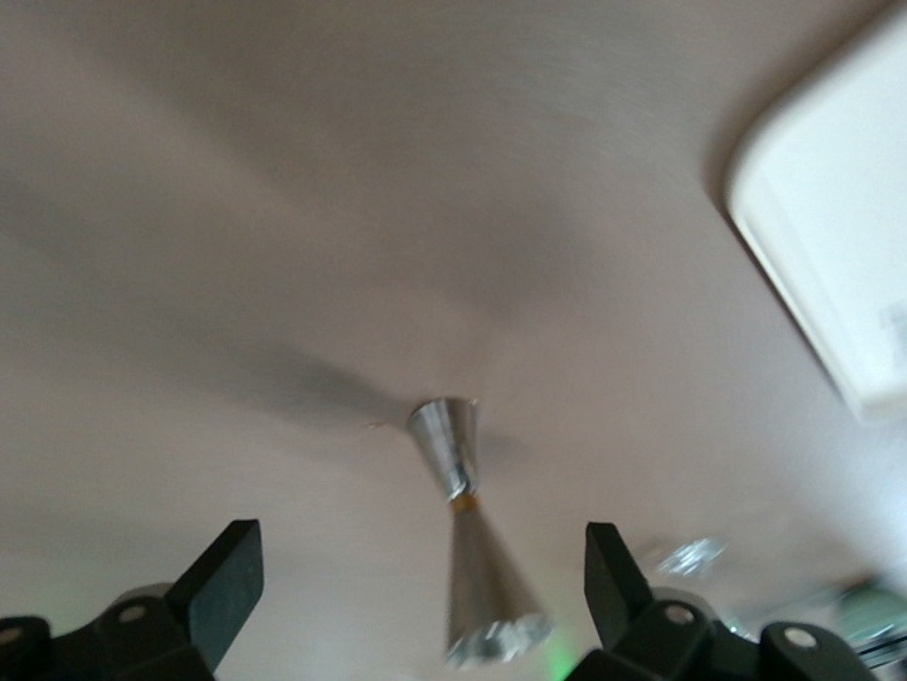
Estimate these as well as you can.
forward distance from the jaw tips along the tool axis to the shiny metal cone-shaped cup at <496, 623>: 4.6 centimetres
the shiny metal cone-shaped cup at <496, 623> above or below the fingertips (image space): below
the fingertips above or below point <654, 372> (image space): below
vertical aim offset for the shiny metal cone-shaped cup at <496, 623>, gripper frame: 5.0 centimetres down
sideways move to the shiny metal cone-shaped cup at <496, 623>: 2.5 centimetres right
